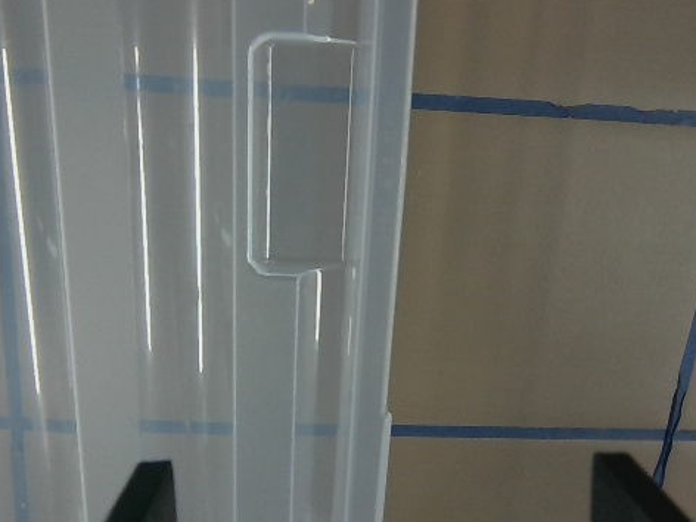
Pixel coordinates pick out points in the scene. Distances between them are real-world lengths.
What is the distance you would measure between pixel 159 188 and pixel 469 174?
7.77 inches

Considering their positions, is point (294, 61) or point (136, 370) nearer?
point (294, 61)

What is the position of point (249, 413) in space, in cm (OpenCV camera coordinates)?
(-7.0, 10.8, 49.1)

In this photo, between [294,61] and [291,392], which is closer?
[294,61]

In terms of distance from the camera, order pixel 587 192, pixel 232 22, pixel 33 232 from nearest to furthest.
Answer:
pixel 232 22
pixel 33 232
pixel 587 192

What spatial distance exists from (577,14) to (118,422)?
15.93 inches

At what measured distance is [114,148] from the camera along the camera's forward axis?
1.356 feet

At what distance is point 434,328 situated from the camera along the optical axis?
0.481m

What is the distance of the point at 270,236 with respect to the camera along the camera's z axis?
44.4 centimetres

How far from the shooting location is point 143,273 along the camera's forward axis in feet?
1.460

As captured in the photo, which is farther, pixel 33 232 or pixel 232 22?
pixel 33 232

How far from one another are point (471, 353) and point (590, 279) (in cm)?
9.6

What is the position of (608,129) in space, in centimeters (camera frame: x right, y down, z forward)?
(16.7, -8.5, 44.1)

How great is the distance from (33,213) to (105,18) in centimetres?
12.9

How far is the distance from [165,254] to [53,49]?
0.461ft

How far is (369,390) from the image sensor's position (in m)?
0.285

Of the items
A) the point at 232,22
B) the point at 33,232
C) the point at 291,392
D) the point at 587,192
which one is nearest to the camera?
the point at 232,22

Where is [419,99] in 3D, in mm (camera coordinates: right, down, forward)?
(44, -100, 422)

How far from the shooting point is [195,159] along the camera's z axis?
42.1cm

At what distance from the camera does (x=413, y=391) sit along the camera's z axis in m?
0.497

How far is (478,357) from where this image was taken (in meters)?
0.492

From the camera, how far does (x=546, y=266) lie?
471 millimetres

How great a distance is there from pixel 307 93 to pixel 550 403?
286 millimetres
